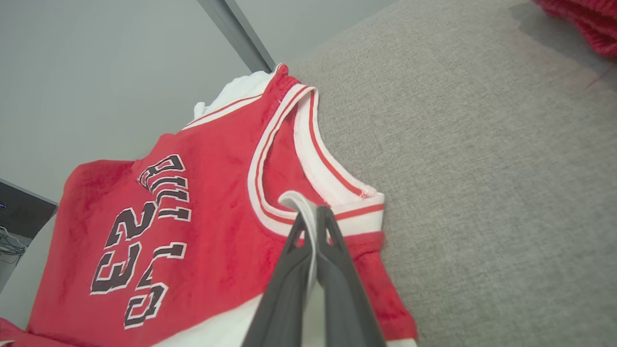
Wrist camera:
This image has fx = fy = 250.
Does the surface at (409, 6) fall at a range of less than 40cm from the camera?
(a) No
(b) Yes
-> (b) Yes
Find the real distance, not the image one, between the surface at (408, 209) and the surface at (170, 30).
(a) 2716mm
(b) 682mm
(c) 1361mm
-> (b) 682mm
